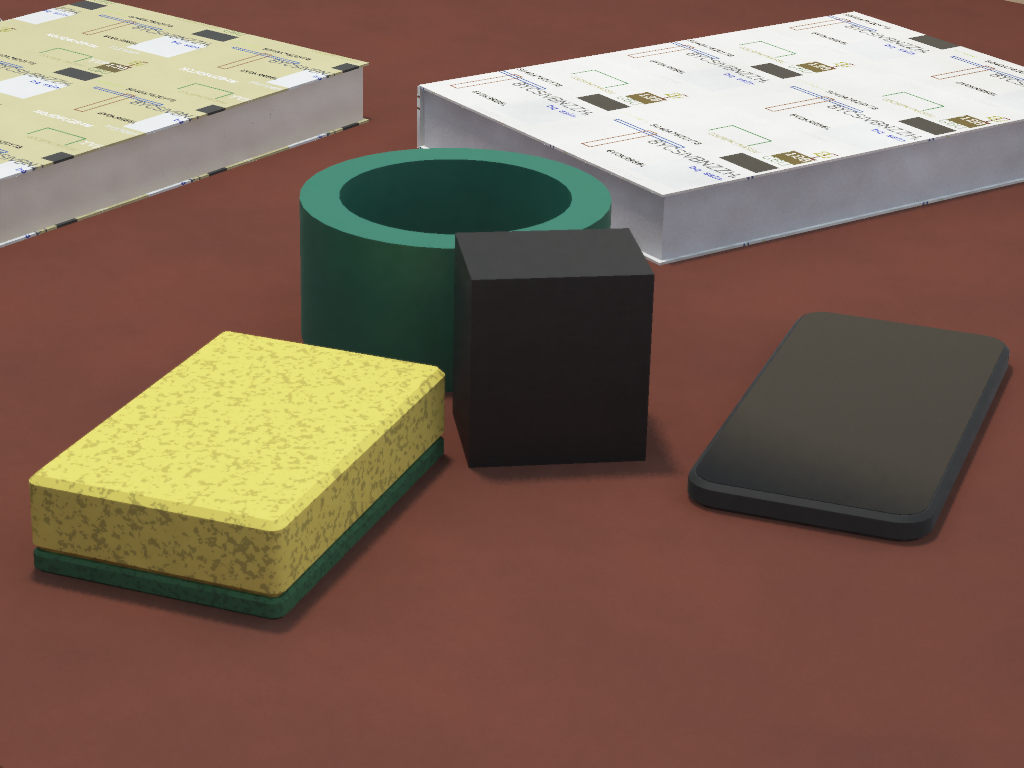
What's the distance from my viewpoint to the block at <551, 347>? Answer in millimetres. roughly 698 mm
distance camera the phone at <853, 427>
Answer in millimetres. roughly 723 mm
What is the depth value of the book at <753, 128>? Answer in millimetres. roughly 936 mm
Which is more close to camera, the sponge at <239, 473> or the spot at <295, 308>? the sponge at <239, 473>
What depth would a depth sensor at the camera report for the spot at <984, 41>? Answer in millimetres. roughly 1166 mm
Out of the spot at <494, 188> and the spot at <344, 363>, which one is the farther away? the spot at <494, 188>
